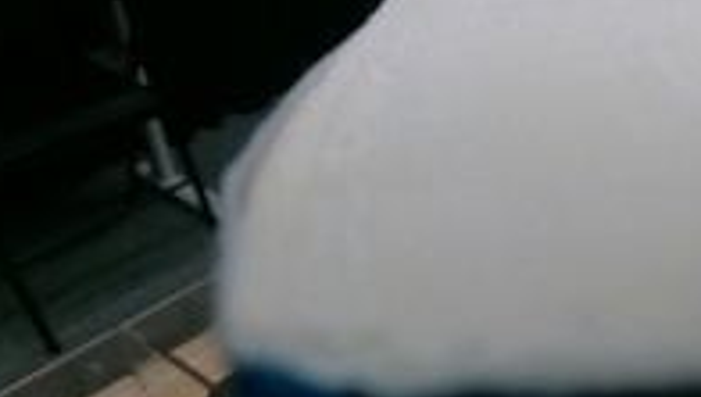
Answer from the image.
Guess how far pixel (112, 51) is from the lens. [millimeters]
2096

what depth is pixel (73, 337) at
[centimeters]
176.2

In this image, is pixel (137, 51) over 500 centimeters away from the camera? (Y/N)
N

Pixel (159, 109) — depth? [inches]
70.3

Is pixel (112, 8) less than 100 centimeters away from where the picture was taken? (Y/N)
N

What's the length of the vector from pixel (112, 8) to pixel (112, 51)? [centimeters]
10.1

